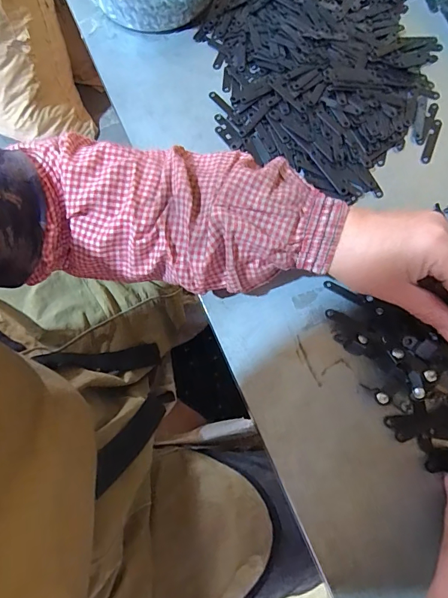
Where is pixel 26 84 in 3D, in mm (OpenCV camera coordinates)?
(-571, -624, 1023)

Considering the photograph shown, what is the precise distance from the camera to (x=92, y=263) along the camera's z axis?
30.6cm

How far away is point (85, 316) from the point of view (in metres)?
0.524

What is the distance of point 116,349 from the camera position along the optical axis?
54.2 cm

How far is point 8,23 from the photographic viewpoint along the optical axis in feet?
2.852

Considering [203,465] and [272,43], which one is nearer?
[272,43]

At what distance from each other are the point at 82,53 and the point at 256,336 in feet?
4.626

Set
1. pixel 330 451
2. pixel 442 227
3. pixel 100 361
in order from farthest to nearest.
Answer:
1. pixel 100 361
2. pixel 330 451
3. pixel 442 227

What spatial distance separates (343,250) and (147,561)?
372mm

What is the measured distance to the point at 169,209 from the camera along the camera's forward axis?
284mm

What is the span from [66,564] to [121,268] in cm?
18.8

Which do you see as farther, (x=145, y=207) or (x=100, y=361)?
(x=100, y=361)

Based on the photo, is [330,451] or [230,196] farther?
[330,451]

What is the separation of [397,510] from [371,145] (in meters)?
0.303

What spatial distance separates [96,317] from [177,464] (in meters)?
0.212

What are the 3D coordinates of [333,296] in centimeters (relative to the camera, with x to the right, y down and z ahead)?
(9.3, -0.7, 34.7)

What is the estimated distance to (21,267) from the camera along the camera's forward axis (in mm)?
274

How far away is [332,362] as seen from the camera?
33.8 cm

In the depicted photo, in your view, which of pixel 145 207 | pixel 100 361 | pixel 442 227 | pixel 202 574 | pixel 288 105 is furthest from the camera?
pixel 100 361

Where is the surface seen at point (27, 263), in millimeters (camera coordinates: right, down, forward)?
(-143, -29, 276)

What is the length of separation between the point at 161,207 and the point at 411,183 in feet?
0.810

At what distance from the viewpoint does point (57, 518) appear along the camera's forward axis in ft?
0.801

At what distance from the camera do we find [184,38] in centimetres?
40.5
